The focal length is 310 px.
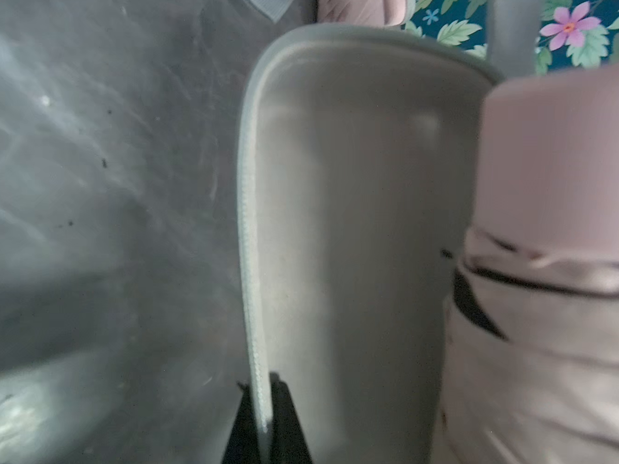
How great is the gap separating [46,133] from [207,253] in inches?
2.63

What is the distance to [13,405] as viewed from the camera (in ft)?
0.215

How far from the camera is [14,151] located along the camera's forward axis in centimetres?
6.5

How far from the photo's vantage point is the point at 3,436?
0.210 ft

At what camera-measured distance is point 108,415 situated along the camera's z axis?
0.086 meters

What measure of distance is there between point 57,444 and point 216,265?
0.072m

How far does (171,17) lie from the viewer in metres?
0.107

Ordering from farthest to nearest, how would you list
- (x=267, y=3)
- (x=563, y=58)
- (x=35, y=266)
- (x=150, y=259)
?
(x=563, y=58) > (x=267, y=3) > (x=150, y=259) > (x=35, y=266)

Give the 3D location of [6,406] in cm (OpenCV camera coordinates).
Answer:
(-7.0, 3.8, 6.4)

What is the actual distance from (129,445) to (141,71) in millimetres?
113

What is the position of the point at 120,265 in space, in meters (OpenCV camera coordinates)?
(-0.059, 0.010, 0.090)

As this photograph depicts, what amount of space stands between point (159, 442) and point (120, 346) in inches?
1.47

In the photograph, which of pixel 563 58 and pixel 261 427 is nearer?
pixel 261 427

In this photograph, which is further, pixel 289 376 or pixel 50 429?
pixel 289 376

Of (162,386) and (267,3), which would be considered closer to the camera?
(162,386)

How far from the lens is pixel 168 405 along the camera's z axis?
106 mm

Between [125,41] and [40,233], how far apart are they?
0.202 ft

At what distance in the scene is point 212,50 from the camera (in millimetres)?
127

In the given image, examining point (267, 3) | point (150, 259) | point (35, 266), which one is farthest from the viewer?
point (267, 3)

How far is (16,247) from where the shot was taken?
66 mm

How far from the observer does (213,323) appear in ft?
0.415

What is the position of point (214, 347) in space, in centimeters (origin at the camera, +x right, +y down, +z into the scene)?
(-4.1, 4.5, 12.7)
